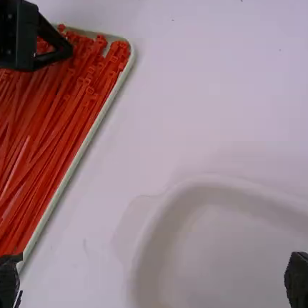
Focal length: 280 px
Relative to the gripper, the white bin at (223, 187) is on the right.
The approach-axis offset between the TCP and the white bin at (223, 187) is 0.133m.
